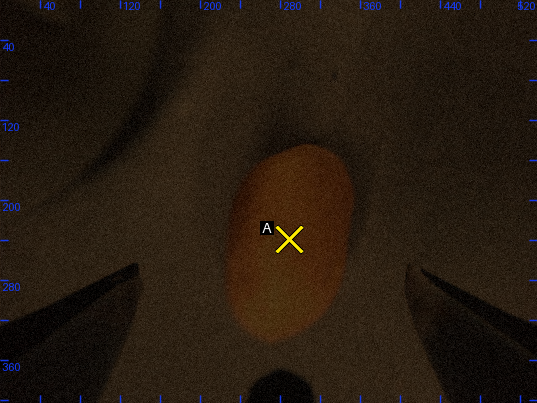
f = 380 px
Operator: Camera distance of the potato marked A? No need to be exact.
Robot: Approx. 156 mm
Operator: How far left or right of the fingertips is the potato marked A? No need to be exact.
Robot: Right: 6 mm
